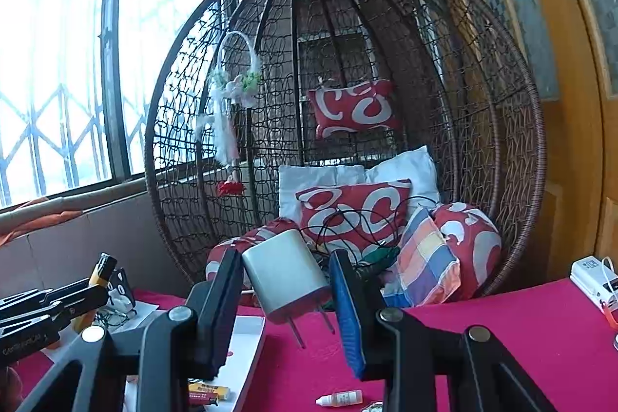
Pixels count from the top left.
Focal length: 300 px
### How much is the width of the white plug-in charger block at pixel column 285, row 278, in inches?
It measures about 1.0in.

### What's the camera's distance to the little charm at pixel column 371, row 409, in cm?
Close to 28.5cm.

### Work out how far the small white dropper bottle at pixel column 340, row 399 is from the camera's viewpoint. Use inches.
Around 12.3in.

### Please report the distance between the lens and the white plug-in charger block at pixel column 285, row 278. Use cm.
The camera is 10.7cm from the white plug-in charger block at pixel column 285, row 278.

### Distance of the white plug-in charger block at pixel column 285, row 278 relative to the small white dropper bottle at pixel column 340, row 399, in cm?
approx 33.5cm

